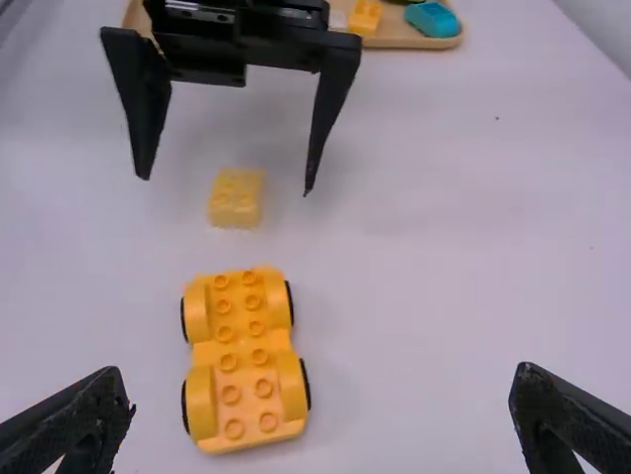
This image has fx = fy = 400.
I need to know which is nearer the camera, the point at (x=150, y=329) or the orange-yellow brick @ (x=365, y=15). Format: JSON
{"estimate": "point at (x=150, y=329)"}
